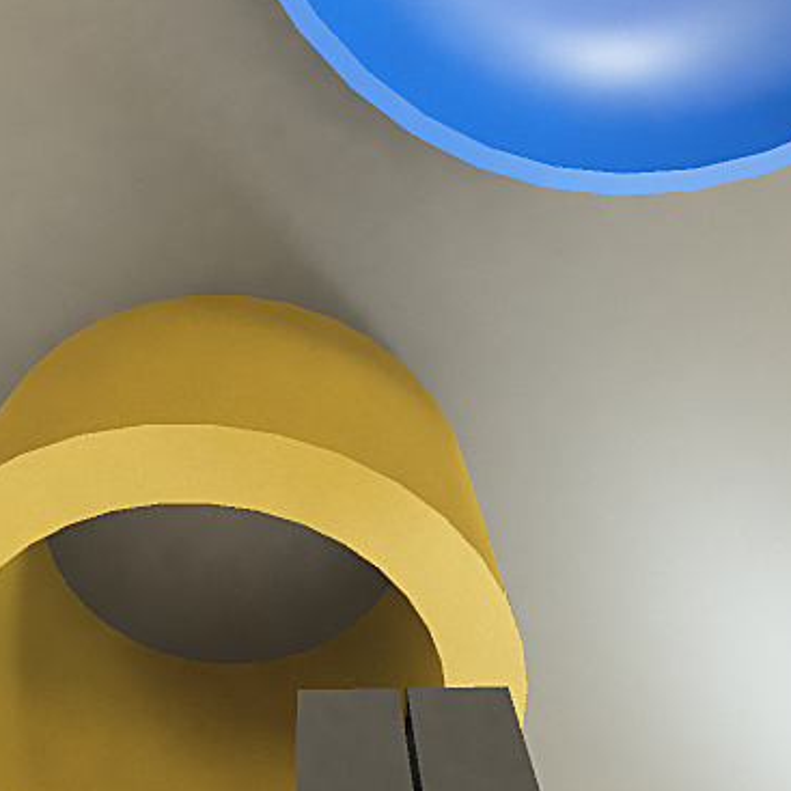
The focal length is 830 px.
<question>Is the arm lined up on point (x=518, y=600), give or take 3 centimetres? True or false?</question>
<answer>False</answer>
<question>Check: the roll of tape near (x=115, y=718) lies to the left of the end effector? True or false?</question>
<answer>True</answer>
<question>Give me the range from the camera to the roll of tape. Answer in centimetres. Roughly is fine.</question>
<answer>Roughly 16 centimetres.</answer>
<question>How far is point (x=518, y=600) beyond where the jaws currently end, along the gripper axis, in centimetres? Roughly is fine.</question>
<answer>8 centimetres from the fingertips.</answer>
